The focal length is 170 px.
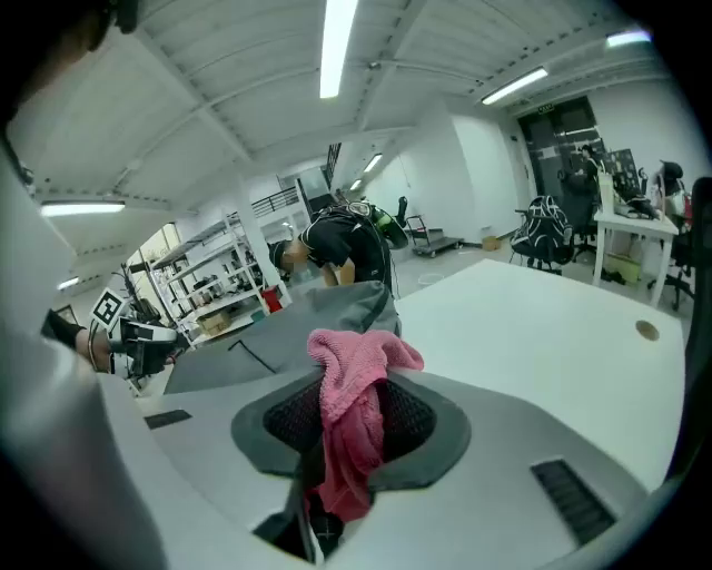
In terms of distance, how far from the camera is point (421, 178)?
3367 mm

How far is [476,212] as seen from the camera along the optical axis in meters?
2.431

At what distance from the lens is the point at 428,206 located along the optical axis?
3556mm

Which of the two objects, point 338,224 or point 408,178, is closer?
point 338,224

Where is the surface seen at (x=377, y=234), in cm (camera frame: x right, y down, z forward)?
(17.0, -33.4, 113.2)

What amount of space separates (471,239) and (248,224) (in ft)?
13.762

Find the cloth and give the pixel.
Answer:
(350,413)

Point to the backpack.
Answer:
(261, 351)

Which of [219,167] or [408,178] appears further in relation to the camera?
[408,178]

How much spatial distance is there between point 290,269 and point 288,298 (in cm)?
218.8

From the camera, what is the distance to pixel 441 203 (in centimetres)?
315.0

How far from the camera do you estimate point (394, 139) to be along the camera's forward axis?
11.427 ft

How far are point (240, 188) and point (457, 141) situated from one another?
12.916 feet

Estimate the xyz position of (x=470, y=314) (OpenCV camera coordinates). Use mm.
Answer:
(254, 69, 320)

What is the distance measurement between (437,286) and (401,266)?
273.3 centimetres

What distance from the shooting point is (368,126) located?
2563mm

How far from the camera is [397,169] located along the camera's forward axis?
399.6 cm

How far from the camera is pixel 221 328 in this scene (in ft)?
8.536

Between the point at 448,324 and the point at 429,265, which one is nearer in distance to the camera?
the point at 448,324
